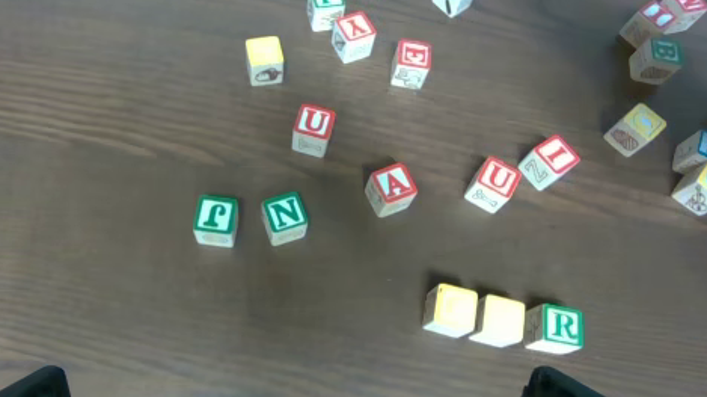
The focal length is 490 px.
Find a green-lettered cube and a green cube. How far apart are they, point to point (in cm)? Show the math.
Green-lettered cube: pixel (217, 209), depth ~ 37.7 cm
Green cube: pixel (555, 322), depth ~ 35.8 cm
Difference in the image plane ~ 26.4 cm
Depth difference = 37.7 - 35.8 = 1.9 cm
Distance = sqrt(difference in the image plane**2 + depth difference**2) = sqrt(26.4**2 + 1.9**2) = 26.5 cm
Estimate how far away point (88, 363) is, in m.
0.36
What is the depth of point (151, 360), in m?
0.36
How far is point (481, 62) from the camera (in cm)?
48.4
